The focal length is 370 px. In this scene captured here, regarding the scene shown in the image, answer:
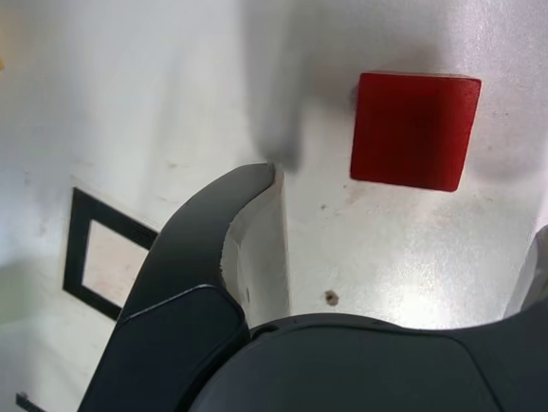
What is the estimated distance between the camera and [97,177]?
0.793 feet

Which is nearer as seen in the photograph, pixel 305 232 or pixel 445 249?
pixel 445 249

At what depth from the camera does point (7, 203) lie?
0.920 feet

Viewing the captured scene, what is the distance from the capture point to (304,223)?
20.4 centimetres

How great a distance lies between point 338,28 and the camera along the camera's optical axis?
165 mm

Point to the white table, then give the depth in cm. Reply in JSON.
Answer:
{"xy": [150, 89], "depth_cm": 20.7}

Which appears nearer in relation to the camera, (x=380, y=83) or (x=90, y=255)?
(x=380, y=83)

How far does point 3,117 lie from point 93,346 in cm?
18.9

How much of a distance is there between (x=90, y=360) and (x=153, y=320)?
0.300 metres

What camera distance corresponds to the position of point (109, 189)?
0.794 feet

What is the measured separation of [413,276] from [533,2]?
0.429 ft

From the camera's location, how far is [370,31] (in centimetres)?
16.1

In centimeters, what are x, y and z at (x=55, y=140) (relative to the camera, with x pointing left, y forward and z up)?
(14.3, 24.3, 4.3)

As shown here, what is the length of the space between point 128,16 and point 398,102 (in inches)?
5.92

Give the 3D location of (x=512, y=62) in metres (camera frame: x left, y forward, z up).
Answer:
(-0.098, 0.148, 0.059)

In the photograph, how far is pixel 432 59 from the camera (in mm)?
157

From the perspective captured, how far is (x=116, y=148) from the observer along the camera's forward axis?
9.00 inches

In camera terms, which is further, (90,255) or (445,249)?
(90,255)
